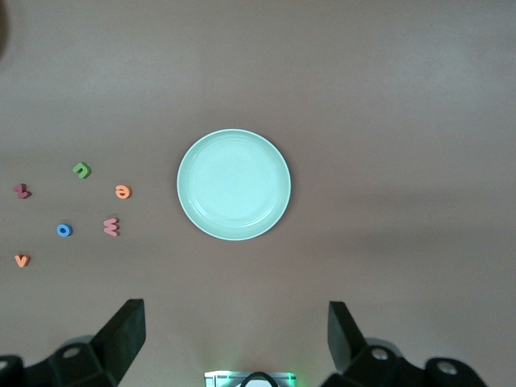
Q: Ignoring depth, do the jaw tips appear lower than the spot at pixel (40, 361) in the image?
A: No.
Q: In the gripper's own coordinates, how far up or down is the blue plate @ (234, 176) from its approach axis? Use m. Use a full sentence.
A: The end-effector-frame vertical offset from the gripper line to the blue plate comes out to 0.045 m up.
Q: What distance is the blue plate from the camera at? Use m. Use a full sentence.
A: Judging by eye, the blue plate is 0.558 m from the camera.
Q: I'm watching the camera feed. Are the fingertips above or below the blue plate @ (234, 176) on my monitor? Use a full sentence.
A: The fingertips appear below the blue plate @ (234, 176) in the image.
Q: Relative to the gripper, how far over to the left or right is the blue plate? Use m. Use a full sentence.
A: With respect to the gripper tips, the lateral displacement of the blue plate is 0.031 m left.
